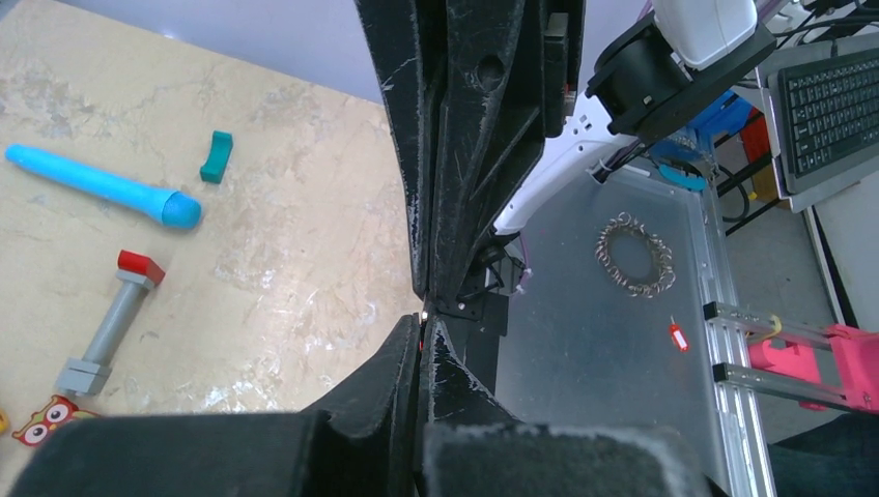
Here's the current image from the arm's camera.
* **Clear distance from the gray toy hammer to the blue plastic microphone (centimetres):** 6.0 centimetres
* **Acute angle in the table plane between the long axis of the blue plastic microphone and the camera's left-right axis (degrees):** 14 deg
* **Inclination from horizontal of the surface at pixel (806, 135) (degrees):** 28 deg
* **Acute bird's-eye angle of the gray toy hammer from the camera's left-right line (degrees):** 78 deg
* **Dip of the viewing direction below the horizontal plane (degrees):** 59 deg
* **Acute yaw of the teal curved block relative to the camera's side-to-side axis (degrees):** 88 deg
